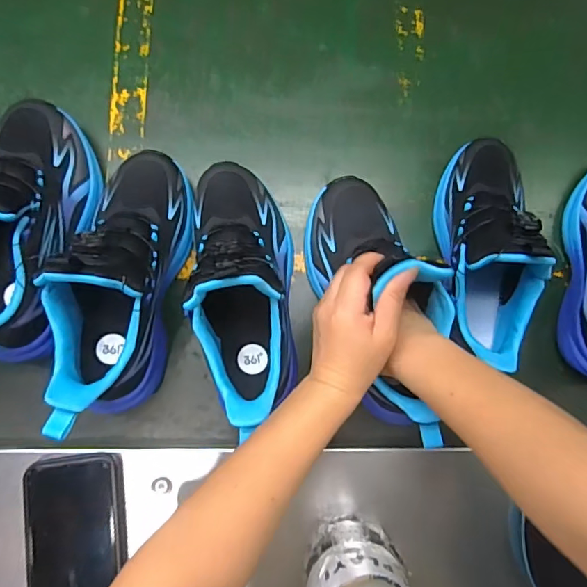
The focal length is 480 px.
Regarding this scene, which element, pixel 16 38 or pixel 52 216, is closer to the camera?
pixel 52 216

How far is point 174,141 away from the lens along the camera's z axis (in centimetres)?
51.1

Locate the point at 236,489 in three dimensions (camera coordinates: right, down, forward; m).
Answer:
(-0.035, 0.123, 0.312)

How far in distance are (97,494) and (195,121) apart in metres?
0.370

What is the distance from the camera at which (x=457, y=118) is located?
20.31 inches

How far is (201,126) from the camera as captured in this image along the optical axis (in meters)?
0.515

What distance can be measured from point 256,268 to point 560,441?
22.3cm

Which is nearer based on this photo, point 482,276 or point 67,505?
point 67,505

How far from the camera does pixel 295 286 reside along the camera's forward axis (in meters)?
0.499

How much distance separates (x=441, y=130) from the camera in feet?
1.686

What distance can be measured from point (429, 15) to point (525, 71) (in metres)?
0.125

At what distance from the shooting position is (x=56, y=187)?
0.453 metres

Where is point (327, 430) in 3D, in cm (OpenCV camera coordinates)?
(2.5, 9.8, 34.8)

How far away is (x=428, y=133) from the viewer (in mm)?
514

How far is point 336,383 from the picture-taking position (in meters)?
0.352

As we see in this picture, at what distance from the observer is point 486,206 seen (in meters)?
0.426

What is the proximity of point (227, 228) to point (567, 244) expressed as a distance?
0.356 m

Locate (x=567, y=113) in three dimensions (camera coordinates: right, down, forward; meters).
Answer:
(0.308, -0.202, 0.517)

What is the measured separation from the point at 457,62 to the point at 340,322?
361 millimetres

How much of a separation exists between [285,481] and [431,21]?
50.3 centimetres

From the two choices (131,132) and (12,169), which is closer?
(12,169)
